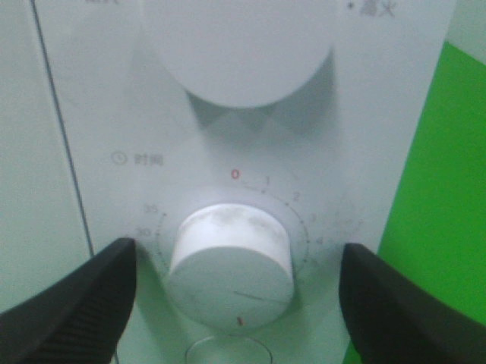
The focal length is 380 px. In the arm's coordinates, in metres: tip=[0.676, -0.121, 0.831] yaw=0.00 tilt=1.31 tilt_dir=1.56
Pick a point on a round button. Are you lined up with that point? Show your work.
Round button: pixel (228, 353)
Spot straight below the gripper: (244, 266)
Offset right in the image ≈ -0.003 m
Offset up in the image ≈ 0.001 m
Image right, in the arm's axes = (cos(yaw), sin(yaw)) = (cos(0.00), sin(0.00)) = (1.000, 0.000)
Image up, in the arm's axes = (-sin(yaw), cos(yaw)) = (0.000, 1.000)
Move = offset right × image right + offset up × image up = -0.003 × (1.000, 0.000) + 0.001 × (0.000, 1.000) = (-0.003, 0.001) m
New position = tip + move = (0.676, -0.121) + (-0.003, 0.001) = (0.673, -0.120) m
Length of the move = √((-0.003)² + 0.001²) = 0.003 m
Lined up (within 0.02 m)? 0.003 < 0.02, so yes
